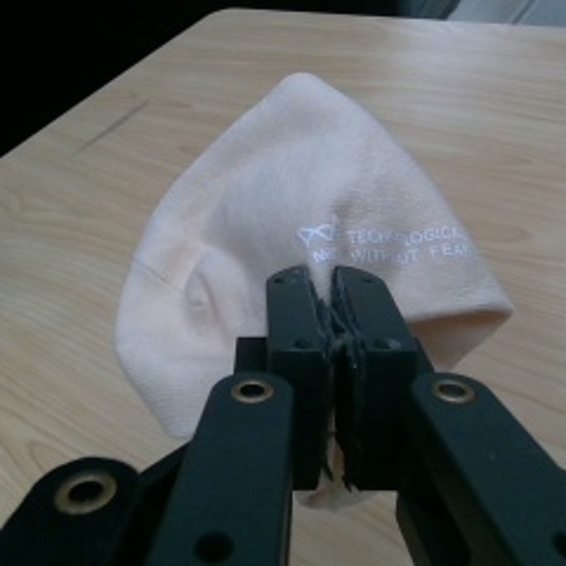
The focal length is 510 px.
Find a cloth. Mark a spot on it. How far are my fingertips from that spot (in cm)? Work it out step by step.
Where the fingertips would meet: pixel (320, 312), depth ≈ 11.2 cm
Cloth: pixel (307, 192), depth ≈ 13.7 cm
Ahead = object depth - fingertip depth = 13.7 - 11.2 = 2.5 cm
Right of the fingertips ≈ -0.1 cm
Down from the fingertips ≈ -3.1 cm
Straight-line distance = √(ahead² + right² + down²) = √(2.5² + (-0.1)² + (-3.1)²) = 4.0 cm
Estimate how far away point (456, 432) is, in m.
0.06
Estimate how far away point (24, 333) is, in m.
0.30
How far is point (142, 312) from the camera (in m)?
0.14
